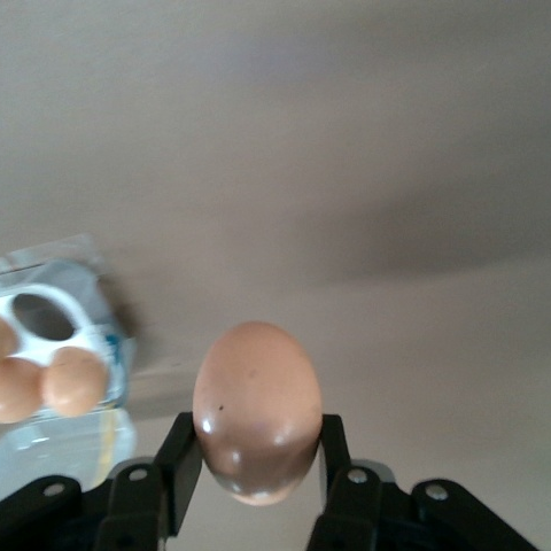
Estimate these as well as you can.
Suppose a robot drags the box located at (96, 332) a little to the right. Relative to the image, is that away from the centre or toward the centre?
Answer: Toward the centre
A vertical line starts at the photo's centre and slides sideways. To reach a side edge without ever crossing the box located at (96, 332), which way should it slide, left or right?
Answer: Right
